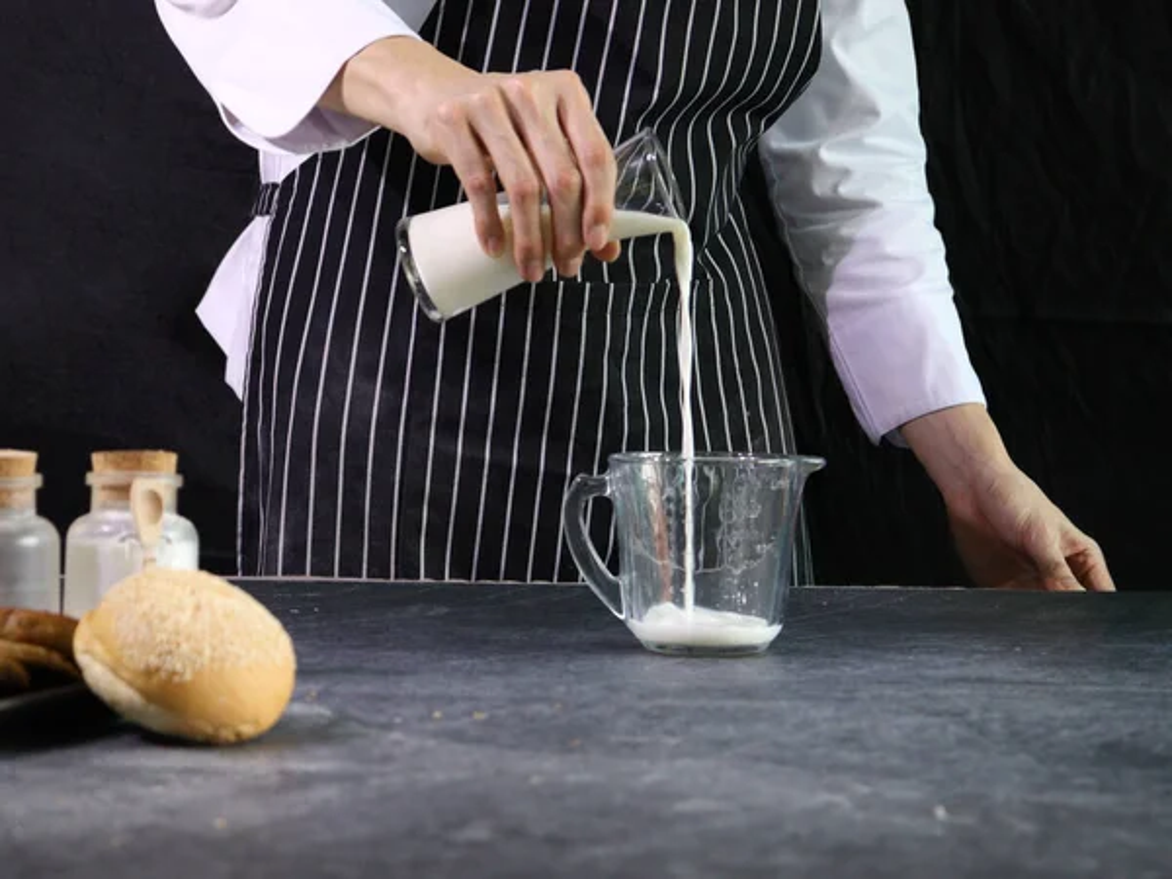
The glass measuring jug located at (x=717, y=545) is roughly 13 cm across.
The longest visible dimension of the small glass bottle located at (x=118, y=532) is 11 cm.
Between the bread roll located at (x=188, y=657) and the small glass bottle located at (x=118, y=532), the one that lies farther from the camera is the small glass bottle.
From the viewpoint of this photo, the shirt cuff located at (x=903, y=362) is 218 cm away.
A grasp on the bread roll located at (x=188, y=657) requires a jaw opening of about 10 cm.
